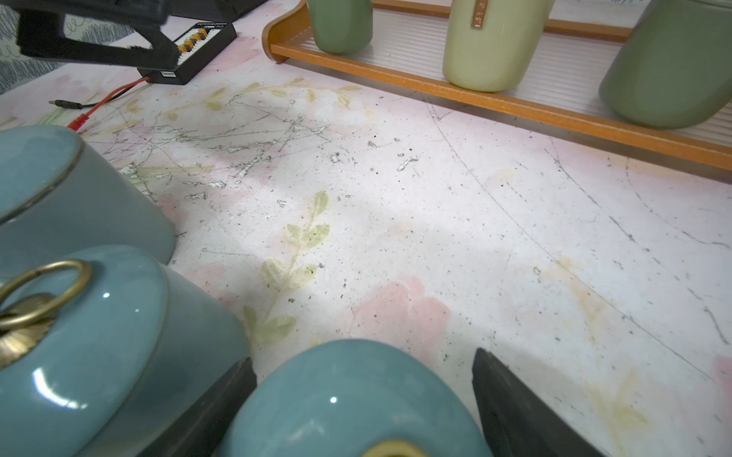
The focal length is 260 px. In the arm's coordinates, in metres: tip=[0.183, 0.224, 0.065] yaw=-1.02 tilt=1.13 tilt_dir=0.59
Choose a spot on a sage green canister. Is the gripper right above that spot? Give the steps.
Sage green canister: at (341, 19)
Spot straight below the gripper: (371, 391)
Error right in the image ≈ -0.024 m
Error up in the image ≈ 0.316 m
Image right, in the arm's axes = (cos(yaw), sin(yaw)) = (cos(-1.02), sin(-1.02)) = (0.523, -0.852)
Image up, in the arm's axes = (-sin(yaw), cos(yaw)) = (0.852, 0.523)
Move = error right × image right + error up × image up = -0.024 × (0.523, -0.852) + 0.316 × (0.852, 0.523) = (0.257, 0.186) m
New position = tip + move = (0.183, 0.224) + (0.257, 0.186) = (0.440, 0.410) m
Distance to move = √(0.257² + 0.186²) = 0.317 m
Lined up (within 0.02 m)? 0.317 ≥ 0.02, so no
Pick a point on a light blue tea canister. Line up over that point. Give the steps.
Light blue tea canister: at (108, 364)
Spot straight below the gripper: (371, 391)
Error right in the image ≈ -0.076 m
Error up in the image ≈ -0.003 m
Image right, in the arm's axes = (cos(yaw), sin(yaw)) = (cos(-1.02), sin(-1.02)) = (0.523, -0.852)
Image up, in the arm's axes = (-sin(yaw), cos(yaw)) = (0.852, 0.523)
Move = error right × image right + error up × image up = -0.076 × (0.523, -0.852) + (-0.003) × (0.852, 0.523) = (-0.042, 0.063) m
New position = tip + move = (0.183, 0.224) + (-0.042, 0.063) = (0.141, 0.287) m
Distance to move = √((-0.042)² + 0.063²) = 0.076 m
Lined up before the move (within 0.02 m)? 0.076 ≥ 0.02, so no
